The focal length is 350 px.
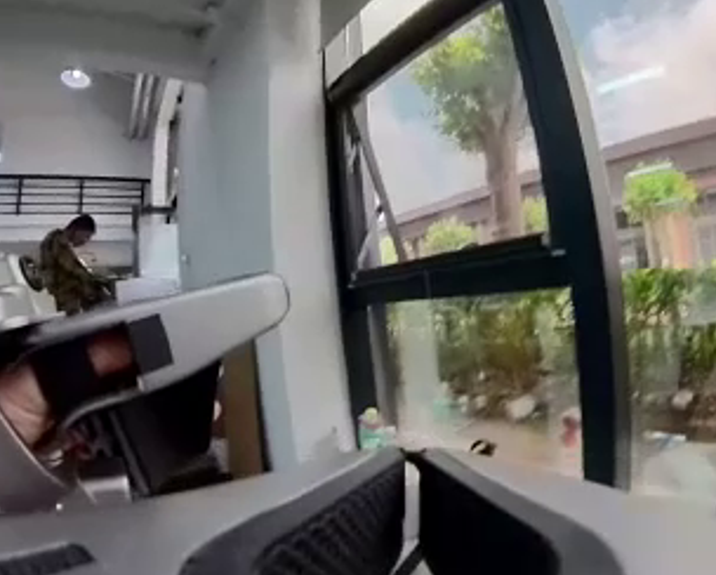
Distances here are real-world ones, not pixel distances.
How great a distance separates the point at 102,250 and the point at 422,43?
652.1 centimetres

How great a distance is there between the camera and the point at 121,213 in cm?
593.3

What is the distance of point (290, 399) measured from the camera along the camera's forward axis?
1.202 meters

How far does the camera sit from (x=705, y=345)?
1.528 feet

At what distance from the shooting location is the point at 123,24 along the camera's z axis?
1.766m

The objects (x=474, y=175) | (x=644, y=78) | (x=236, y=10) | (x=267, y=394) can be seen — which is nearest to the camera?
(x=644, y=78)

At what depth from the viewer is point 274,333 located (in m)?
1.261

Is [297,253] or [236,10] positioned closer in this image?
[297,253]

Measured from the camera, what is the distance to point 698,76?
402mm

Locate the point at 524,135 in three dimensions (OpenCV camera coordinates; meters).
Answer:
(0.401, -0.376, 0.764)

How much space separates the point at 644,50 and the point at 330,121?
113.1 centimetres

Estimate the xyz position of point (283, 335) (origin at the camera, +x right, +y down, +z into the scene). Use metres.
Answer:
(-0.255, 0.165, 1.210)

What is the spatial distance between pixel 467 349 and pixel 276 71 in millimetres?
1254

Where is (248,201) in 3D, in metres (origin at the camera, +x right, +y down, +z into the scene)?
(-0.453, -0.348, 1.417)

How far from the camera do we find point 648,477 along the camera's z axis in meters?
0.557

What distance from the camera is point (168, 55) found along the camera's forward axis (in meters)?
1.962

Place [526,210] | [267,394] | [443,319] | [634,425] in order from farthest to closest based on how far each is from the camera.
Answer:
[267,394], [443,319], [526,210], [634,425]

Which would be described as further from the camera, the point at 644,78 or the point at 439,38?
the point at 439,38

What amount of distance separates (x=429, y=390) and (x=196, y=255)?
195.9 centimetres

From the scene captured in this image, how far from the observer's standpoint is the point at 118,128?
5.882m

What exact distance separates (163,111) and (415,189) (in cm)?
643.3

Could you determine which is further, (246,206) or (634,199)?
(246,206)

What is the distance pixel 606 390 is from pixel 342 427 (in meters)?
0.960
